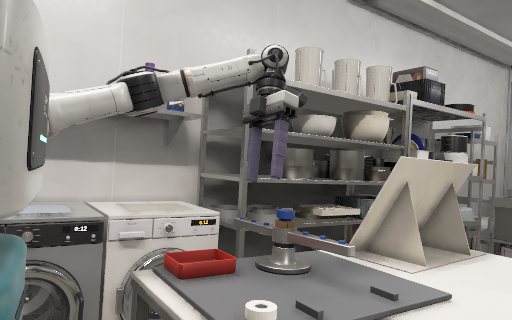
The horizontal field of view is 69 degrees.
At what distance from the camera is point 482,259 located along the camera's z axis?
3.398 ft

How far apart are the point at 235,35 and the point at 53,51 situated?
4.075 ft

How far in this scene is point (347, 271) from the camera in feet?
2.60

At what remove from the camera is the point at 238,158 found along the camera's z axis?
283.5 cm

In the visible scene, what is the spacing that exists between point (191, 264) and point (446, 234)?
32.01 inches

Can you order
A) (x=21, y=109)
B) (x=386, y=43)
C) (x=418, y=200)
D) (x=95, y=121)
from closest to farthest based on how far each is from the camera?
(x=21, y=109) → (x=418, y=200) → (x=95, y=121) → (x=386, y=43)

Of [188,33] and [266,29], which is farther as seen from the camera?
[266,29]

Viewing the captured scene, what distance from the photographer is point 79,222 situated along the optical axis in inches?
65.94

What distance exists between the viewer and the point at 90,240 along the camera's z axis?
1701 mm

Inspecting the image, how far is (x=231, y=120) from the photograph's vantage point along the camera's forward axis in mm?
2793

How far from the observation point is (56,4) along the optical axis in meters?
2.13

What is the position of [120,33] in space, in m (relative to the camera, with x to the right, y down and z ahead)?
(-0.843, -0.787, 2.329)

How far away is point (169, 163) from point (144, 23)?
92.0 cm

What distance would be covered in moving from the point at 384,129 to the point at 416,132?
149.6 cm

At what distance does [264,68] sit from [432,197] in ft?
2.13

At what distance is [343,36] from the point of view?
135.77 inches

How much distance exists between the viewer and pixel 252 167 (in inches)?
31.56

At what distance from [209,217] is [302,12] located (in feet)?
6.62

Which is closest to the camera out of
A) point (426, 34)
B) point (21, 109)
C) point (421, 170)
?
point (21, 109)

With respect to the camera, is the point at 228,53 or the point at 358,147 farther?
the point at 358,147

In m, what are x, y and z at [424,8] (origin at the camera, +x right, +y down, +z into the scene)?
(1.581, -1.422, 3.515)

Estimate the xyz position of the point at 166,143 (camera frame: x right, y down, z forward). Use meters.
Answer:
(-0.600, -0.111, 2.512)

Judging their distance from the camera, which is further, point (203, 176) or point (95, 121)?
point (203, 176)
